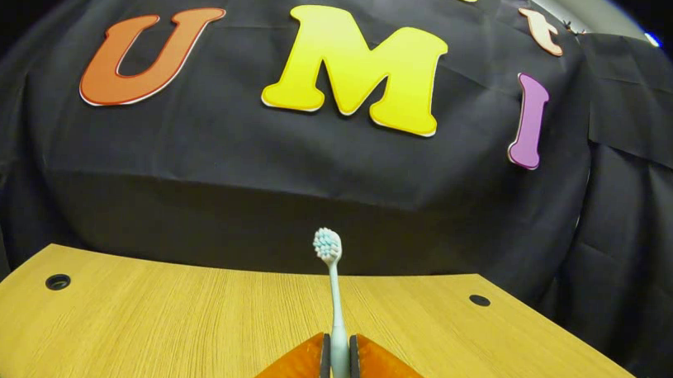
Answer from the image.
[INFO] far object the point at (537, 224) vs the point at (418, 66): the point at (537, 224)
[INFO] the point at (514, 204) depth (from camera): 603 mm
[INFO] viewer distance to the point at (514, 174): 584 mm
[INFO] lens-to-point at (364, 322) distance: 368 mm
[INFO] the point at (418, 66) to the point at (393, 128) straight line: 177 mm
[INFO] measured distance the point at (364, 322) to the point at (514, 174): 562 mm
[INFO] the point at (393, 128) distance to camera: 498 mm
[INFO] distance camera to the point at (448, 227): 557 mm
